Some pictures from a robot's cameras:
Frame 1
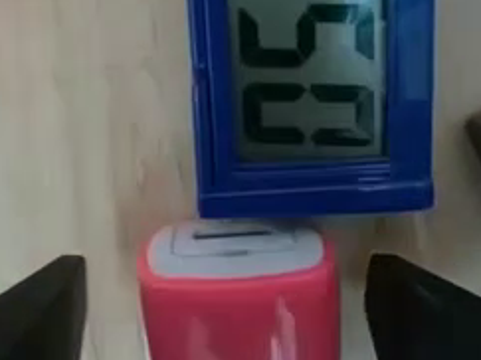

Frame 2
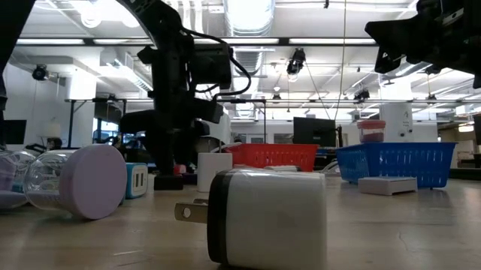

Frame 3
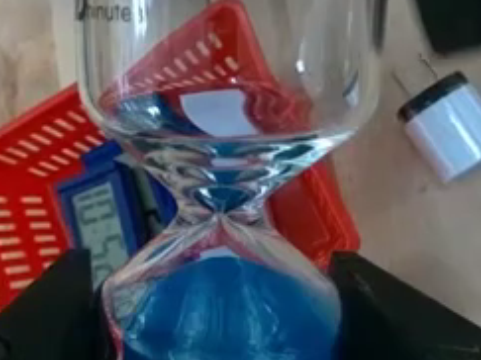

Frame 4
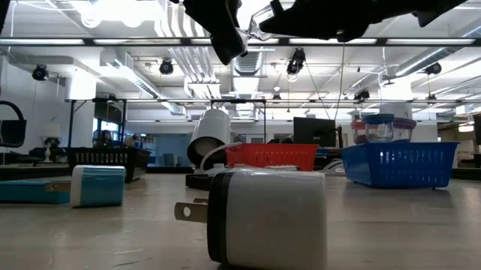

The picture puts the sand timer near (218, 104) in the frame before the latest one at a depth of 0.082 meters.
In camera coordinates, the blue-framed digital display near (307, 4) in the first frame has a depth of 0.091 meters.
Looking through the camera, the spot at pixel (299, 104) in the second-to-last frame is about 0.083 meters away.
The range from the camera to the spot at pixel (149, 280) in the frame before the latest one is 0.083 meters.
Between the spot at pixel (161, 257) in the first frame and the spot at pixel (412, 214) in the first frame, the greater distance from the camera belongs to the spot at pixel (412, 214) in the first frame.
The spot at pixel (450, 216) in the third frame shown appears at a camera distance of 0.272 meters.
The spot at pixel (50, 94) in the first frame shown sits 0.105 meters from the camera.
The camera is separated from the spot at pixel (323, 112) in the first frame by 0.095 meters.
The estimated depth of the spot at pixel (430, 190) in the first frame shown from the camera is 0.095 meters.
